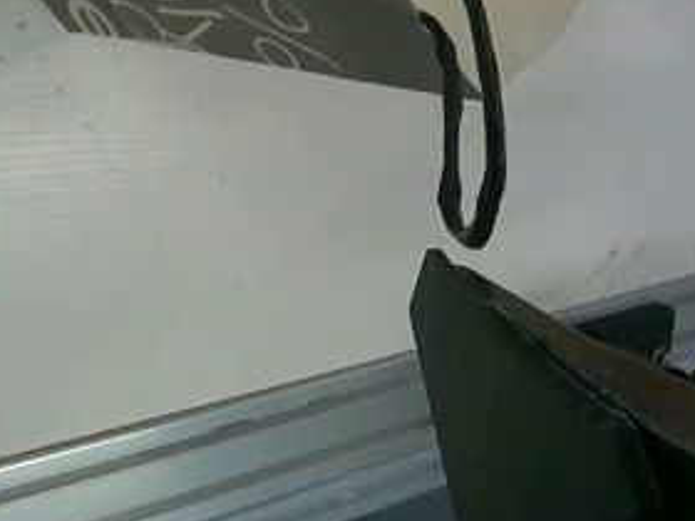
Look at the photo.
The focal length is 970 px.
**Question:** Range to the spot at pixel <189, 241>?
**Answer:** 449 mm

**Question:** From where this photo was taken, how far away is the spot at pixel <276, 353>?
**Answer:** 504 mm

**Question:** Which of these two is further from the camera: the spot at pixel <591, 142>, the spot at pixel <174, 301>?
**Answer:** the spot at pixel <591, 142>

